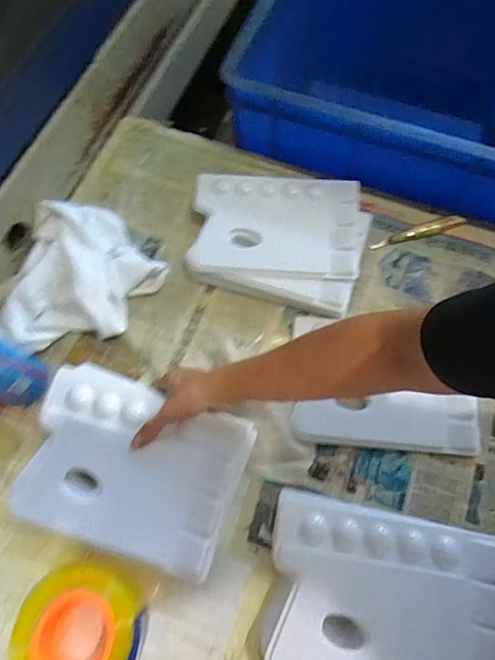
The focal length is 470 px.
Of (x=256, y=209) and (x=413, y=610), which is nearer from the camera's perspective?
(x=413, y=610)

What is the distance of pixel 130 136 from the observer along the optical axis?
2.493 ft

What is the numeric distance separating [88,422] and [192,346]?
164mm

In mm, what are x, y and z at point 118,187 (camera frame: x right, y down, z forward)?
(-202, -225, 730)

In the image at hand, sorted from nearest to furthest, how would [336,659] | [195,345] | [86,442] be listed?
[336,659], [86,442], [195,345]

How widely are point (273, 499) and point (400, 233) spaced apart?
0.41 m

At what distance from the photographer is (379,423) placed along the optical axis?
0.58 m

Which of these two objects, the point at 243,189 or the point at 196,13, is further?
the point at 196,13

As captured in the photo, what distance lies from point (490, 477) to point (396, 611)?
0.20 metres

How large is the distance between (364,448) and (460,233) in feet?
1.14

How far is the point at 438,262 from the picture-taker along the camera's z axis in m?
0.66

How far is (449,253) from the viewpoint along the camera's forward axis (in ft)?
2.19

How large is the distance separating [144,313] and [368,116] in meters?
0.41

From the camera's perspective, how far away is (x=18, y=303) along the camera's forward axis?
2.128 ft

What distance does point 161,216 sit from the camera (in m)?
0.72

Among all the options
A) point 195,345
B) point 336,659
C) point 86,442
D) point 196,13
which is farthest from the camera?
point 196,13

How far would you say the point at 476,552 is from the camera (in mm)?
501

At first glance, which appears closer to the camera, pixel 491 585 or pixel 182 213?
pixel 491 585

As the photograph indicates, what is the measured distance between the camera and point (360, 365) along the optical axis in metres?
0.41

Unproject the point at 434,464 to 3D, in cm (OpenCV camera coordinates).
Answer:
(23.1, 16.4, 58.3)

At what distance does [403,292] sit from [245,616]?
44.3 centimetres

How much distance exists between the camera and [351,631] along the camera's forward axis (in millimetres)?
491

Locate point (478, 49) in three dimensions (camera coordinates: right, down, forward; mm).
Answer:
(527, -642, 985)
